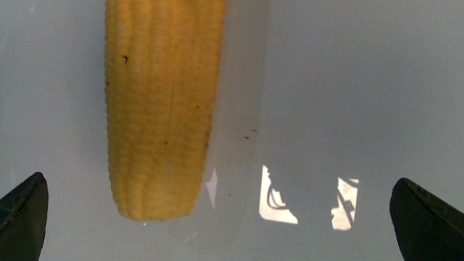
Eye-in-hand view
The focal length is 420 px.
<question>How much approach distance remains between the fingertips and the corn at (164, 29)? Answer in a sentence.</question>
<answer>The forward offset of the corn at (164, 29) from the gripper's fingertips along the gripper's pointing direction is 0.068 m.</answer>
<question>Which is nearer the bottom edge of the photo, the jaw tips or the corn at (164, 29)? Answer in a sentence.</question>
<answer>The jaw tips are nearer the bottom of the photo than the corn at (164, 29).</answer>
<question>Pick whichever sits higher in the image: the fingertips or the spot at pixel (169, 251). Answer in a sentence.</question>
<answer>The fingertips are higher in the image.</answer>
